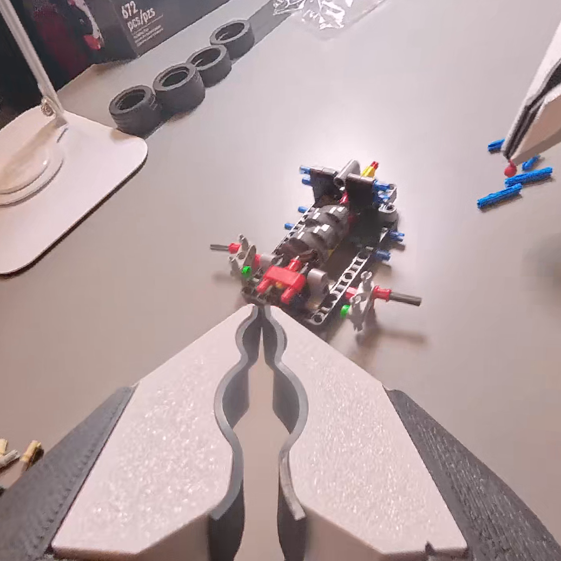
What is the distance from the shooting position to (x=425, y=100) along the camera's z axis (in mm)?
344

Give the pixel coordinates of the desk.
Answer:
(479,446)

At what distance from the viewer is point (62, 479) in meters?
0.069

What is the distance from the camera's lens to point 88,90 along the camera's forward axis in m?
0.506

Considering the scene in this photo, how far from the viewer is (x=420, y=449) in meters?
0.078

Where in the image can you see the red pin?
(509, 170)

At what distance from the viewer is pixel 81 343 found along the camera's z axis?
275 millimetres

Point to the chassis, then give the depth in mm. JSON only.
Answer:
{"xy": [329, 242], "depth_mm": 244}

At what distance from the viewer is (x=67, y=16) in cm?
50.7

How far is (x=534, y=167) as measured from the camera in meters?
0.279
